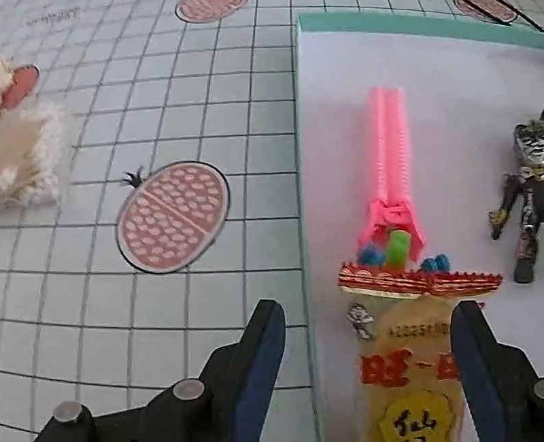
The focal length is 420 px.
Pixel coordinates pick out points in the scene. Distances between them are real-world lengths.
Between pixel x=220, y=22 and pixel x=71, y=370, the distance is 27.3 centimetres.
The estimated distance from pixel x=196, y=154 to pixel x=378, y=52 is 14.9 centimetres.
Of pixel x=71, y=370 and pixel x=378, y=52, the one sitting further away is pixel x=378, y=52.
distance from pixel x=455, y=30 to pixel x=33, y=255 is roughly 32.3 centimetres
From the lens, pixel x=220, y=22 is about 31.3 centimetres away.
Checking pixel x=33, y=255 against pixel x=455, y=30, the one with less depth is pixel x=33, y=255.
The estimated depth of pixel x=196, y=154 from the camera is 24.6 centimetres.
